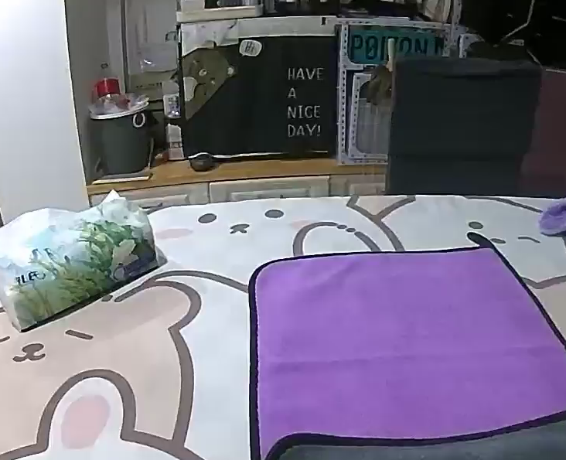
Depth to the spot at (4, 249), please. Answer in centimeters. Answer: 57 centimeters
Distance of the spot at (14, 210) from the lens in centimeters? Answer: 236 centimeters
ok so the spot at (438, 177) and the spot at (163, 42), which one is further away from the camera in this shot Answer: the spot at (163, 42)
Report the depth value at the spot at (64, 69). Answer in centimeters. Answer: 211 centimeters
Give the 3D distance separating the spot at (64, 69) and the spot at (4, 249). Answer in centimeters. Answer: 176 centimeters
the camera and the spot at (179, 168) more than 100 centimeters apart? Answer: yes
